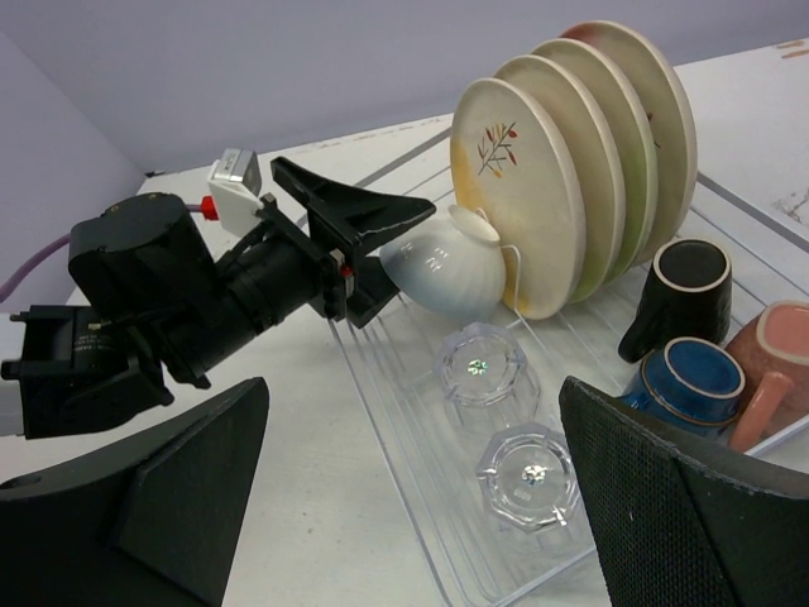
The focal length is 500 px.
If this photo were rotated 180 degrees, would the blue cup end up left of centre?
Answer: yes
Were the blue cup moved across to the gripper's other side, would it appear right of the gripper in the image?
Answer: no
